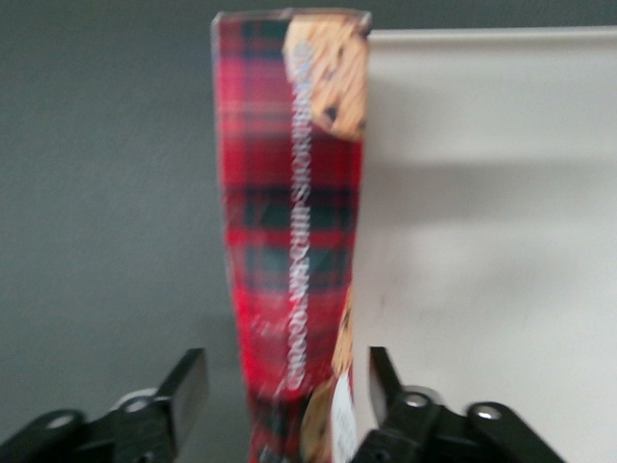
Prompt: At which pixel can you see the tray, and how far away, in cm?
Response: column 483, row 241, 16.7 centimetres

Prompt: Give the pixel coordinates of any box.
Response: column 290, row 193

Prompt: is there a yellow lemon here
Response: nope

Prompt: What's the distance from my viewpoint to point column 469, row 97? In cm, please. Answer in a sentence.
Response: Point column 469, row 97 appears at a camera distance of 15.3 centimetres.

